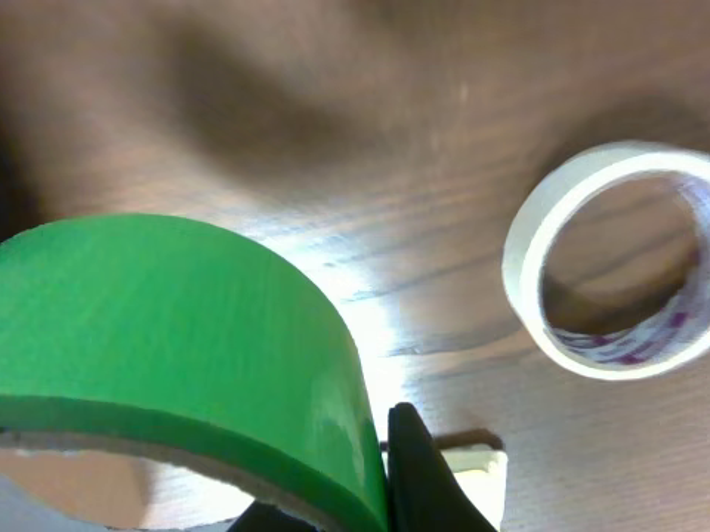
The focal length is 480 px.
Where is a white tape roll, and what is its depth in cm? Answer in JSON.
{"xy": [636, 353], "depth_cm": 20.1}
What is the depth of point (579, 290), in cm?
21.0
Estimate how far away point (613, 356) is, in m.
0.203
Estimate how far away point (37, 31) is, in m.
0.168
